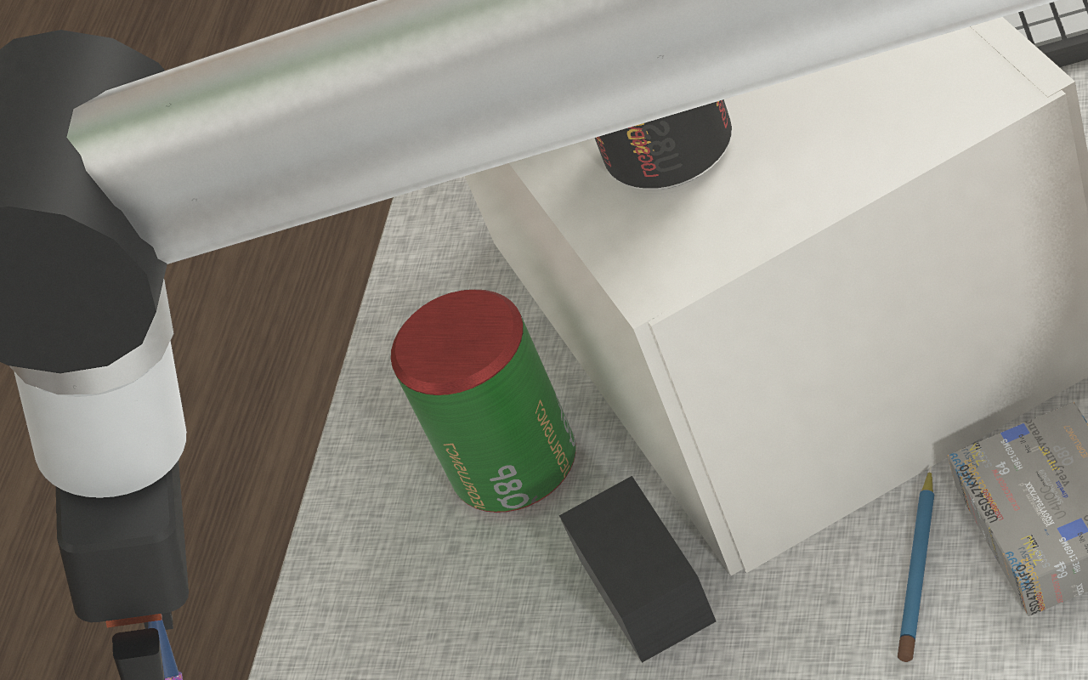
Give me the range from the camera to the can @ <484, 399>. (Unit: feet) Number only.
4.1

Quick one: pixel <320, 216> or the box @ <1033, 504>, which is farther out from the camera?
box @ <1033, 504>

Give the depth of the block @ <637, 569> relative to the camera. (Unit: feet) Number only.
4.0

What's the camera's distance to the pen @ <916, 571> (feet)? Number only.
4.0

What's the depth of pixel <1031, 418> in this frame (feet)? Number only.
4.1

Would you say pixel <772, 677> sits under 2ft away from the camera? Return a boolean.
false

